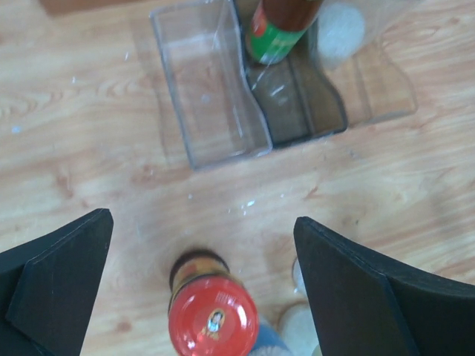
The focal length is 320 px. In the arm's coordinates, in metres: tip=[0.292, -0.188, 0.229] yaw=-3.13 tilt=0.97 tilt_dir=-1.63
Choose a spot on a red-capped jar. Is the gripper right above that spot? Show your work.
Red-capped jar: pixel (214, 315)
Spot straight below the gripper: (184, 214)
Offset right in the image ≈ 0.018 m
Offset up in the image ≈ -0.069 m
Image right, in the arm's axes = (cos(yaw), sin(yaw)) = (cos(-3.13), sin(-3.13)) = (-1.000, -0.012)
Image up, in the arm's axes = (-sin(yaw), cos(yaw)) = (0.012, -1.000)
Move = offset right · image right + offset up · image up = 0.018 · (-1.000, -0.012) + (-0.069) · (0.012, -1.000) = (-0.019, 0.069) m
Target = tip + move = (0.292, -0.188) + (-0.019, 0.069) = (0.273, -0.119) m
Length of the move = √((-0.019)² + 0.069²) = 0.072 m
Lined up (within 0.02 m)? 0.072 ≥ 0.02, so no
